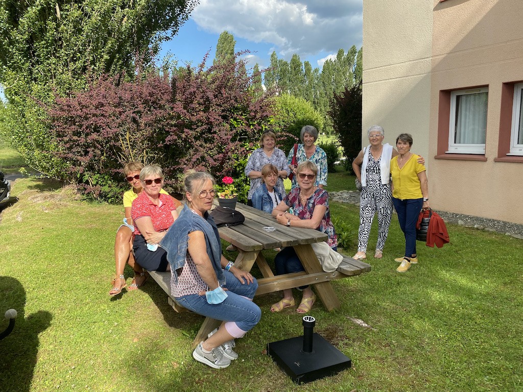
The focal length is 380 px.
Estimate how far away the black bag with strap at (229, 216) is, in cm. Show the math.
Endpoints: (211, 217), (243, 214)
Actual size ≈ 34.8 cm
Apparent size = √((243 - 211)² + (217 - 214)²) = 32 px
Depth = focal length × actual size / apparent size = 380 × 34.8 / 32 = 413.2 cm
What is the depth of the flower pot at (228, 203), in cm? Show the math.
Endpoints: (218, 202), (237, 200)
Actual size ≈ 24.3 cm
Apparent size = √((237 - 218)² + (202 - 200)²) = 19 px
Depth = focal length × actual size / apparent size = 380 × 24.3 / 19 = 486.0 cm
